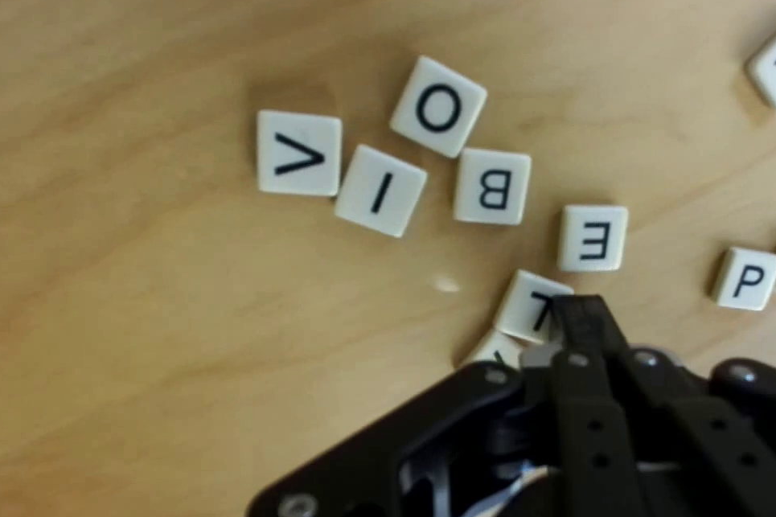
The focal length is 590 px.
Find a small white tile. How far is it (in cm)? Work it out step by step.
Location: (441, 104)
Opposite edges: (420, 143), (456, 72)
Size in the image = √((456 - 420)² + (143 - 72)²) = 80 px
Actual size ≈ 1.9 cm
Distance from the camera = focal length × actual size / size in the image = 590 × 1.9 / 80 = 14.0 cm
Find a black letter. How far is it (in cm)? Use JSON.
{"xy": [490, 173], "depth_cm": 15.0}
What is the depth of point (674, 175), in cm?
16.9
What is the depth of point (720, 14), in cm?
15.5
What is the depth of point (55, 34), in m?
0.121
